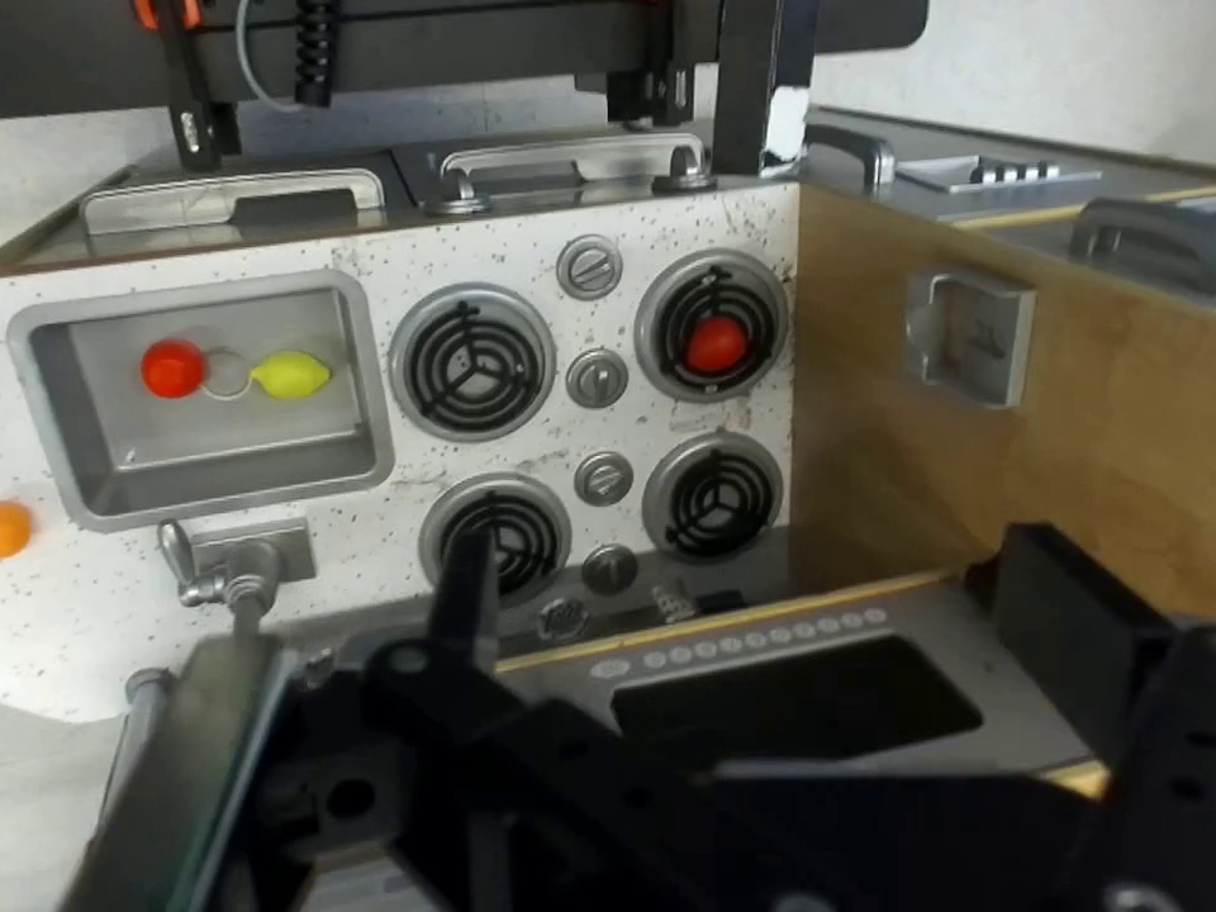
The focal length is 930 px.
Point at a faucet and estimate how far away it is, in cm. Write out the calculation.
Position in the image: (236, 584)
Endpoints: (157, 531), (273, 598)
Size in the image = sqrt((273 - 157)^2 + (598 - 531)^2) = 134 px
Physical size: about 9.9 cm
Distance = focal length * physical size / size in the image = 930 * 9.9 / 134 = 68.7 cm
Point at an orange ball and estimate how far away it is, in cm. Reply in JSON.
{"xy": [0, 523], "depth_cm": 68.0}
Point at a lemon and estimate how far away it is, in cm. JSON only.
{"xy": [293, 375], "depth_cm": 73.6}
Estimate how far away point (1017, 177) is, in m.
0.695
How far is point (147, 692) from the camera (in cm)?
76.0
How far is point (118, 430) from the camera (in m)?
0.753
